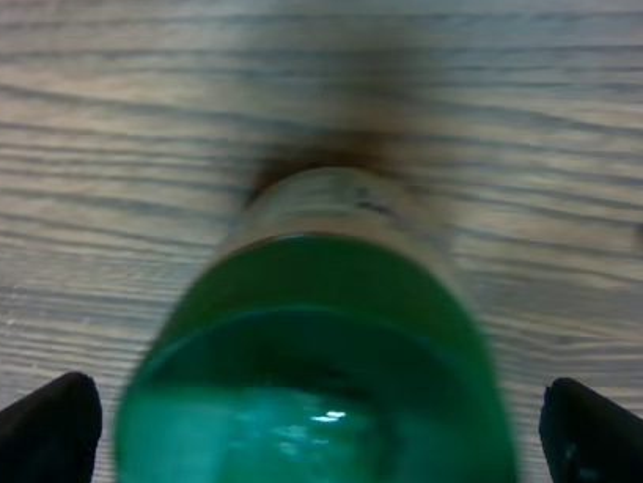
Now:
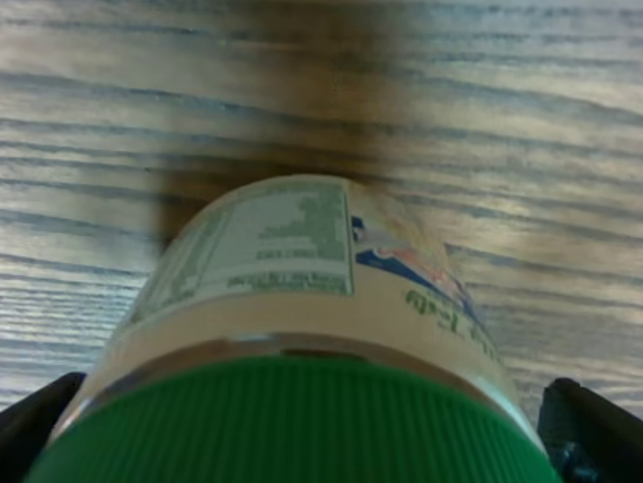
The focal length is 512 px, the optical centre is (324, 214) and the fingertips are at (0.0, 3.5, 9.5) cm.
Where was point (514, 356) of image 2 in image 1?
[499, 314]
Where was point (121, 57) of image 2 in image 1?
[208, 91]
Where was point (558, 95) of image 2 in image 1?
[515, 109]
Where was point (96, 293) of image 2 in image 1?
[182, 261]
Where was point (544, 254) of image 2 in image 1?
[516, 230]
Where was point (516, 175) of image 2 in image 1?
[490, 169]
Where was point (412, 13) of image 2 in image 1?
[410, 55]
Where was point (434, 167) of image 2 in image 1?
[429, 164]
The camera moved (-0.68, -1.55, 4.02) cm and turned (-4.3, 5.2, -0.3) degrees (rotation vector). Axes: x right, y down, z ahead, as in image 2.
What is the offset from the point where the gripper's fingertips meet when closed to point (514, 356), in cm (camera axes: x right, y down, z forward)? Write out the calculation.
Same point in image 1: (499, 314)
Lens distortion: small
Without the rotation = (499, 314) rotated by (4.3, -5.2, 0.3) degrees = (446, 273)
Parallax in y = 273 - 356 = -83 px
Pixels from centre = 273 - 214 = 59 px
Depth = (focal length * move down - pixels from centre * move ahead) / parallax = (512 * (-1.55) - 59 * 4.02) / (-83) = (-793.6 - 237.18) / (-83) = -1030.78 / (-83) = 12.4 cm
Right of the camera = (x - centre x) * depth / focal length = (514 - 324) * 12.4 / 512 = 4.6 cm
Down from the camera = (y - centre y) * depth / focal length = (356 - 214) * 12.4 / 512 = 3.4 cm
From the fingertips = (right, down, depth) - fingertips = (4.6, 3.4, 12.4) - (0.0, 3.5, 9.5) = (4.6, -0.1, 2.9) cm
Between the fingers? no
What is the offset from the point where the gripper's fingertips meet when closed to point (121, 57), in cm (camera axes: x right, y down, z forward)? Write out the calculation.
Same point in image 1: (208, 91)
Lens distortion: small
Without the rotation = (208, 91) rotated by (4.3, -5.2, 0.3) degrees = (156, 45)
Parallax in x = 156 - 121 = 35 px
Pixels from centre = 156 - 324 = -168 px
Depth = (focal length * move right - pixels from centre * move ahead) / parallax = (512 * (-0.68) - (-168) * 4.02) / 35 = (-348.16 - (-675.36)) / 35 = 327.2 / 35 = 9.3 cm
Right of the camera = (x - centre x) * depth / focal length = (121 - 324) * 9.3 / 512 = -3.7 cm
Down from the camera = (y - centre y) * depth / focal length = (57 - 214) * 9.3 / 512 = -2.9 cm
From the fingertips = (right, down, depth) - fingertips = (-3.7, -2.9, 9.3) - (0.0, 3.5, 9.5) = (-3.7, -6.4, -0.2) cm
Between the fingers? no
